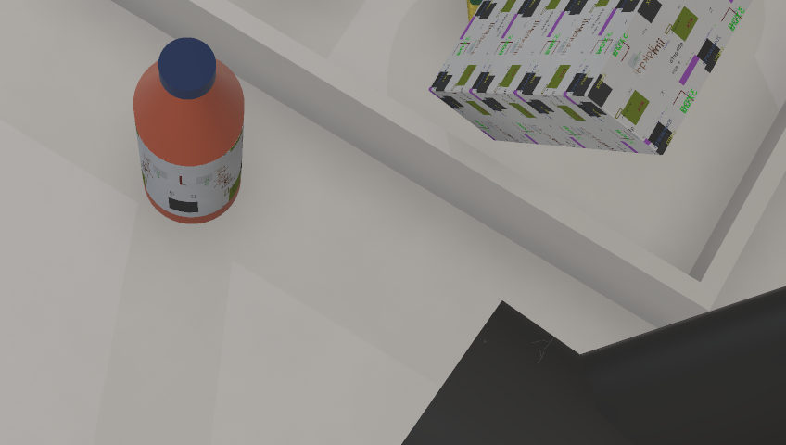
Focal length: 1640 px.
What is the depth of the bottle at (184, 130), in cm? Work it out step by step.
Physical span: about 5.9 cm
Endpoints: (136, 130), (243, 130)
Span in pixels = 243 - 136 = 107 px
Distance from the camera = focal length * physical span / span in pixels = 1640 * 5.9 / 107 = 90.4 cm
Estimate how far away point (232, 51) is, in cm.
102.6
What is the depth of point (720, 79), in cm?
109.1
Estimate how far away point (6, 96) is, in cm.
104.0
